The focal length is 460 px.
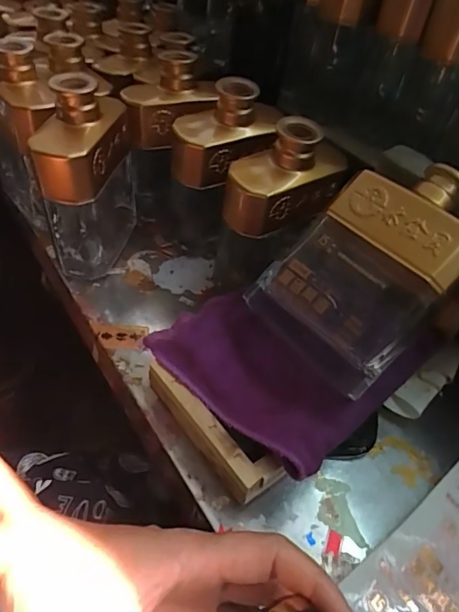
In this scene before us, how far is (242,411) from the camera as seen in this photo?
317mm

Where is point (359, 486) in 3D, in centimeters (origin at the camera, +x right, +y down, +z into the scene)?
(9.8, 13.6, 34.3)

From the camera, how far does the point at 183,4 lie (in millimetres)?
563

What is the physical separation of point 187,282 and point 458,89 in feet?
0.95

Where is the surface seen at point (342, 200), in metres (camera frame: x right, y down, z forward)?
(0.084, -0.078, 0.338)

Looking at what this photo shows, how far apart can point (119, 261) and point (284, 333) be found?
0.717 ft

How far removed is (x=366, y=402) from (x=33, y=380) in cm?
58.8

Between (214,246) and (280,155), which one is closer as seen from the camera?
(280,155)

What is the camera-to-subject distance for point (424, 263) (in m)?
0.30

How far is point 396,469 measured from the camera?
0.36 m

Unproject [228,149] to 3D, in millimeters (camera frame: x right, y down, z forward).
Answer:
(-1, -138, 402)

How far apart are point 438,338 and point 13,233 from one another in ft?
1.83

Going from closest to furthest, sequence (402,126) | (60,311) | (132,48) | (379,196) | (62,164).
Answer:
(379,196), (62,164), (402,126), (132,48), (60,311)

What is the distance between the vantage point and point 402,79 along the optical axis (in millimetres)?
408

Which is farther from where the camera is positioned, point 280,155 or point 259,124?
point 259,124

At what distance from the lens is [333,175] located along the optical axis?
392mm

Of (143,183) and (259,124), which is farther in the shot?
(143,183)

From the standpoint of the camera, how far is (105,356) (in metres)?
0.40

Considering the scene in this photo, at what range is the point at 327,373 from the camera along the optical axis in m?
0.31

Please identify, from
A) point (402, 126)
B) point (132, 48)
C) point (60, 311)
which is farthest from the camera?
point (60, 311)

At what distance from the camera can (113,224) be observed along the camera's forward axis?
0.52 m

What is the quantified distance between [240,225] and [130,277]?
5.47 inches

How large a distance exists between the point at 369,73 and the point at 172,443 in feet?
1.25
